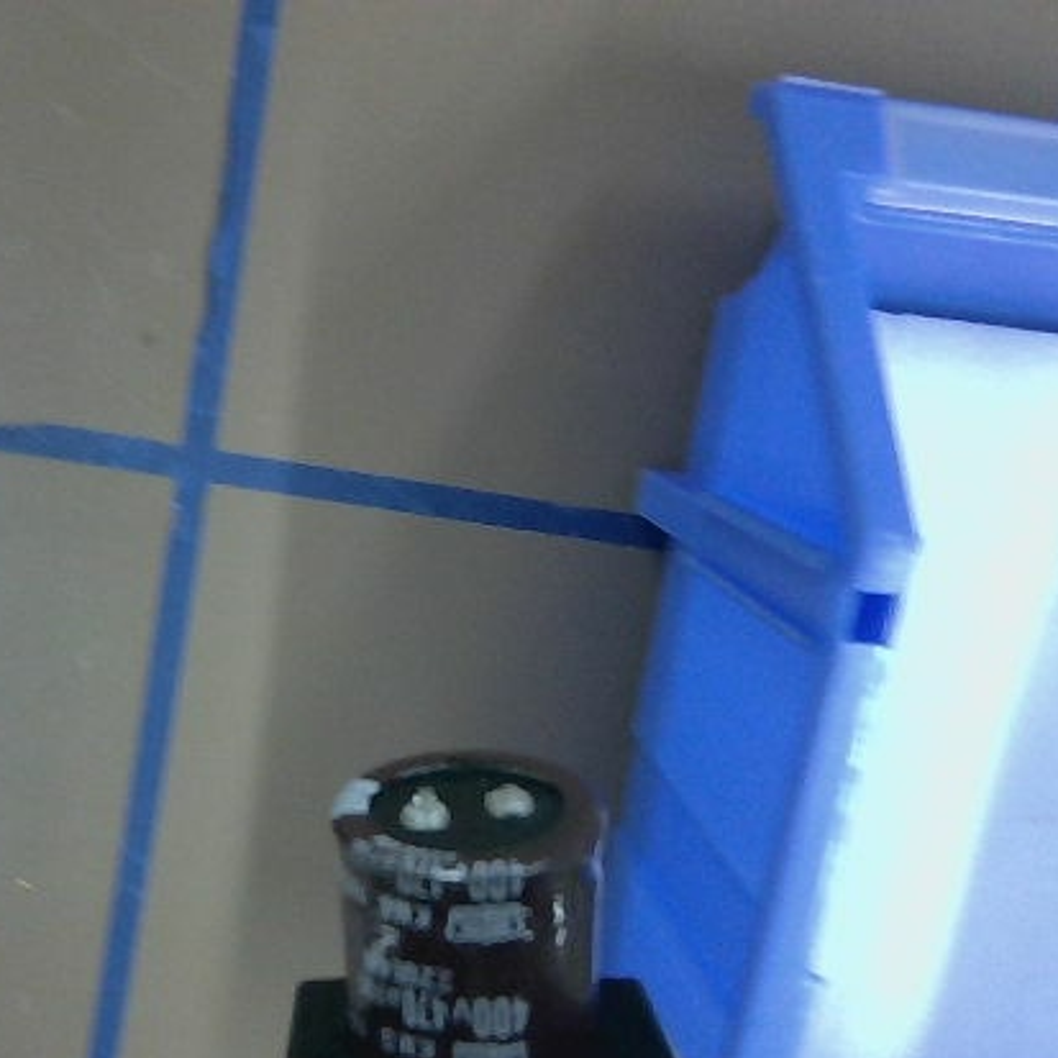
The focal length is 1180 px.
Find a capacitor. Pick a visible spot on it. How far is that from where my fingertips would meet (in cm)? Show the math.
Where the fingertips would meet: pixel (469, 1052), depth ≈ 16.0 cm
Capacitor: pixel (467, 846), depth ≈ 12.5 cm
Forward = object depth − fingertip depth = 12.5 − 16.0 = -3.5 cm
Right of the fingertips ≈ -0.3 cm
Down from the fingertips ≈ -3.5 cm
Straight-line distance = √(forward² + right² + down²) = √((-3.5)² + (-0.3)² + (-3.5)²) = 5.0 cm
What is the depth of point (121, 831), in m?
0.37
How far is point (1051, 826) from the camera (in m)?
0.41
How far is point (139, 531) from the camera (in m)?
0.35
